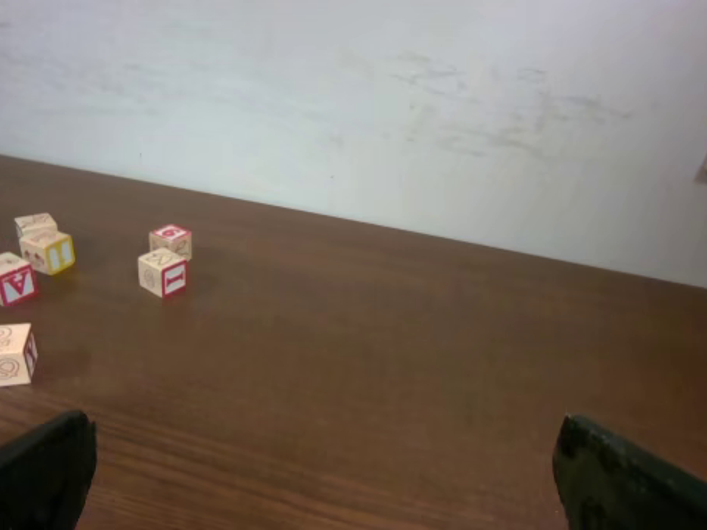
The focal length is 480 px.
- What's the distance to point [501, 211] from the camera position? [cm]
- Maybe 61.3 cm.
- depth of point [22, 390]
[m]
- 0.300 m, roughly.
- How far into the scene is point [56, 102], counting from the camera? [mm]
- Approximately 610 mm.
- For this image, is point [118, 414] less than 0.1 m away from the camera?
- no
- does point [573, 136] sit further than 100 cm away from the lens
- no
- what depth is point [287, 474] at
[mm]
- Roughly 283 mm from the viewpoint.
